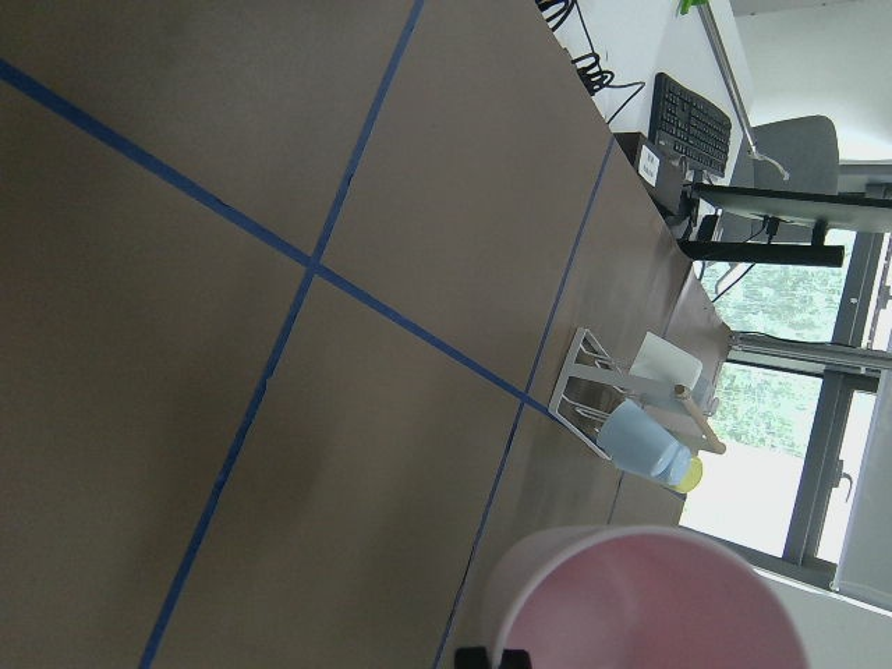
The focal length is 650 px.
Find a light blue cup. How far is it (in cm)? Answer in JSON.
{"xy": [643, 449], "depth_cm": 82.5}
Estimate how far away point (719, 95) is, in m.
1.528
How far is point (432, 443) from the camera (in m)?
0.708
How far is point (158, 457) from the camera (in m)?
0.462
